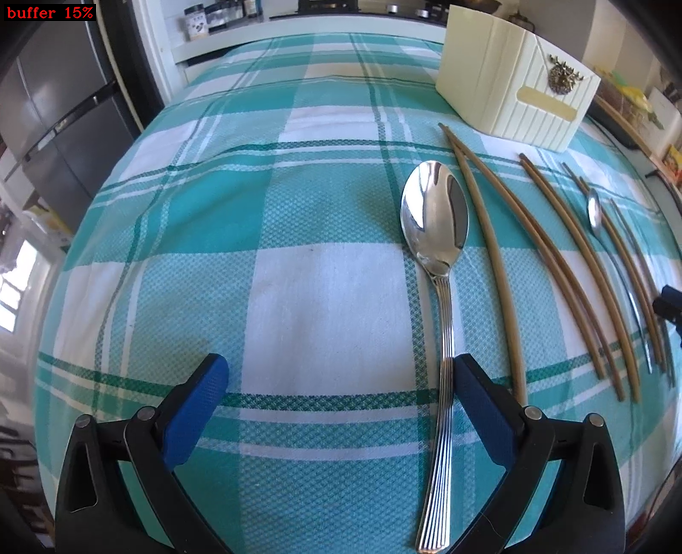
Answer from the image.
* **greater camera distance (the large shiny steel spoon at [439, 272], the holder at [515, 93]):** holder
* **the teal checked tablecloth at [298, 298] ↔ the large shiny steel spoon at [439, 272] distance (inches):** 3
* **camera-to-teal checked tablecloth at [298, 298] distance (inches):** 5
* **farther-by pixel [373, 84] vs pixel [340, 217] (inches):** 4
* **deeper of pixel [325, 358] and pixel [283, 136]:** pixel [283, 136]
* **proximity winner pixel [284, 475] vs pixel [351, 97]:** pixel [284, 475]
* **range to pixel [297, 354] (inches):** 4
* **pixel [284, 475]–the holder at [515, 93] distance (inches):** 12
